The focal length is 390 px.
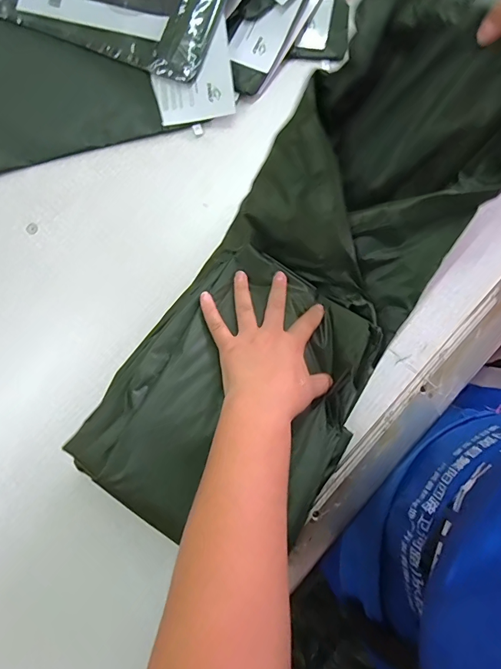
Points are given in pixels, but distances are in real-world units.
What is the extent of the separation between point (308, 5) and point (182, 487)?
23.00 inches

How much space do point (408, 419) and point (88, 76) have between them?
0.589 m

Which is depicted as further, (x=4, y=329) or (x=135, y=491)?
(x=4, y=329)

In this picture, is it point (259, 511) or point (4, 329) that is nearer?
point (259, 511)

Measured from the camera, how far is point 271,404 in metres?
0.333

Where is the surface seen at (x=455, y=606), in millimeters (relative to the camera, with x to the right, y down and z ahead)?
(94, 122, 199)

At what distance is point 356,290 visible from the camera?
45.2cm

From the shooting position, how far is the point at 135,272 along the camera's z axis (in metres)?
0.478

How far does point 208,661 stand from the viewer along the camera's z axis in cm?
22.0

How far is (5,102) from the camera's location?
0.474m

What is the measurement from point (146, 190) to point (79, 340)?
0.203 m

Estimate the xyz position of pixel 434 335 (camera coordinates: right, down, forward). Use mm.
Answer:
(220, -2, 475)

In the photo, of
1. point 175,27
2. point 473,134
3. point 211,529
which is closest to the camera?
point 211,529

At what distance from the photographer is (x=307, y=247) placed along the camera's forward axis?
42.8 centimetres

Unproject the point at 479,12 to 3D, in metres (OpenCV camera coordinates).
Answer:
(0.196, -0.275, 0.304)

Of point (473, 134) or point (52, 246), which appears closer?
point (473, 134)

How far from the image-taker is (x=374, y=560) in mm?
439

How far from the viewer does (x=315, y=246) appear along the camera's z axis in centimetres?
42.5

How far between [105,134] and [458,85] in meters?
0.405

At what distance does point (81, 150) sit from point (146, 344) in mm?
279

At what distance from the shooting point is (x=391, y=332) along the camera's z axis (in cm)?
45.3

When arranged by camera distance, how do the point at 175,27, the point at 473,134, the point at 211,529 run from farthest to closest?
the point at 175,27 → the point at 473,134 → the point at 211,529

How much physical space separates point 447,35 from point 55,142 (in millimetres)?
454
